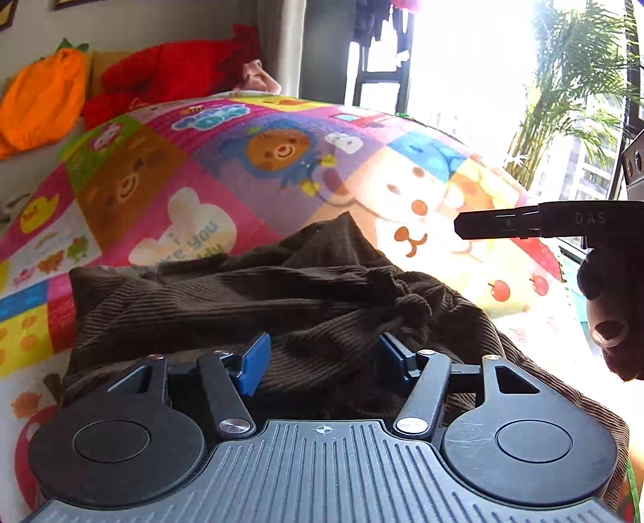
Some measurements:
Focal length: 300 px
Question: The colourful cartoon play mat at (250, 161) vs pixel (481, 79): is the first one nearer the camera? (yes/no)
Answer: yes

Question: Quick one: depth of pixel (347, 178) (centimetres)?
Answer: 38.1 cm

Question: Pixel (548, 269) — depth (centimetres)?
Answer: 33.4 cm

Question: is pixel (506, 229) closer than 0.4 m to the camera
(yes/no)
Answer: yes

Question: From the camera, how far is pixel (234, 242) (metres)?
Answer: 0.367 m

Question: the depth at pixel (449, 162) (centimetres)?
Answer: 40.2 cm

